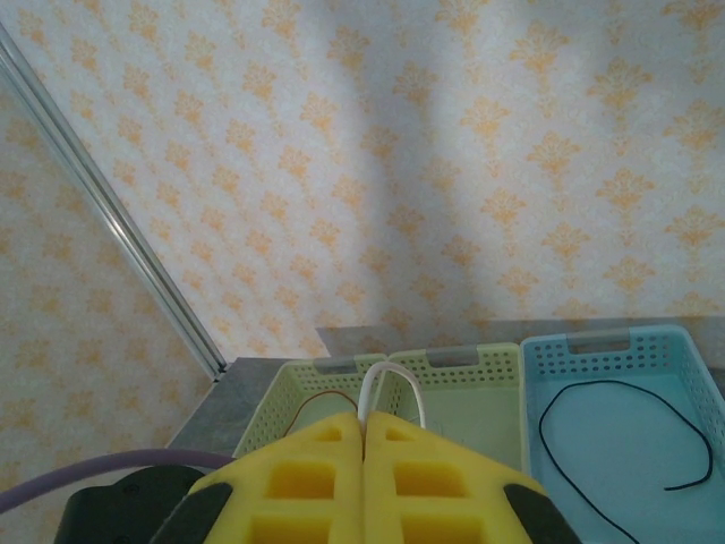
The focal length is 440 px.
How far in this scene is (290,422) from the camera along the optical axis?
776 millimetres

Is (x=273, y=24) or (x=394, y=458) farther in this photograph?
(x=273, y=24)

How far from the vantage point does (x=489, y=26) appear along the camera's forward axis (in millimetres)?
479

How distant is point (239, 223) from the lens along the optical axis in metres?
0.784

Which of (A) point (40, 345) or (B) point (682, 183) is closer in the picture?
(B) point (682, 183)

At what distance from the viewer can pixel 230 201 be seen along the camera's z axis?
29.96 inches

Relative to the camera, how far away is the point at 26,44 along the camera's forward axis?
71.9 cm

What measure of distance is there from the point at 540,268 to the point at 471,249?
0.099 meters

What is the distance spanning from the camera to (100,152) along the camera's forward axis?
31.62 inches

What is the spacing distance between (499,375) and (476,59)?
17.66 inches

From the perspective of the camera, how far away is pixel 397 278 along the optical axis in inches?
28.69

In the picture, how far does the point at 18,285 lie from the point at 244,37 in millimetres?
545

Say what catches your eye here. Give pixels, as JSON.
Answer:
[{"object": "white cable", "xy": [369, 385]}]

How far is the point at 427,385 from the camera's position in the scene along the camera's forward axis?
0.730 m

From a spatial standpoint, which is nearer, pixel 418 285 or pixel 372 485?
pixel 372 485

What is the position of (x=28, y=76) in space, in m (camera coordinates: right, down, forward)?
(-0.569, -0.323, 0.739)

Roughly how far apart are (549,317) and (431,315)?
187 mm

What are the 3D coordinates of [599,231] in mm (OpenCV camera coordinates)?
(299, -47, 566)
